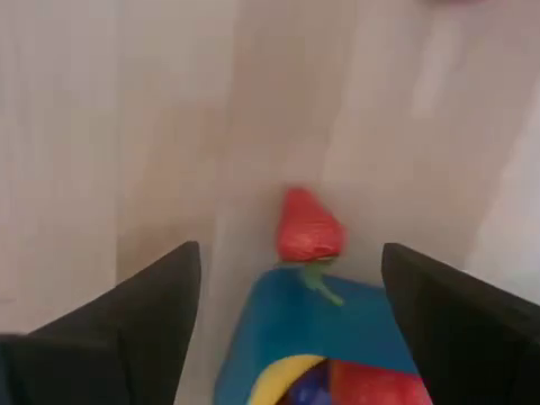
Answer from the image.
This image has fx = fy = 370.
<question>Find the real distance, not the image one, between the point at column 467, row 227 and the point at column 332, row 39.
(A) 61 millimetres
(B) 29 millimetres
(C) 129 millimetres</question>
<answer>C</answer>
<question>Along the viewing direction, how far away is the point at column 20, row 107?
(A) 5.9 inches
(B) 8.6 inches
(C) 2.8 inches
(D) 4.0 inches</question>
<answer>A</answer>
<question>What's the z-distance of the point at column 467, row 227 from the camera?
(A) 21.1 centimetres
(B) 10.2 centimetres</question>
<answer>A</answer>
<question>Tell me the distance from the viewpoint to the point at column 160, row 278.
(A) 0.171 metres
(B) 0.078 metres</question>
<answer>B</answer>
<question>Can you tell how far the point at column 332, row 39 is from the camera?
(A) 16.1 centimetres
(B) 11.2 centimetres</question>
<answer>A</answer>
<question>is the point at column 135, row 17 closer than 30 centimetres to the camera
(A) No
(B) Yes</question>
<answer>B</answer>
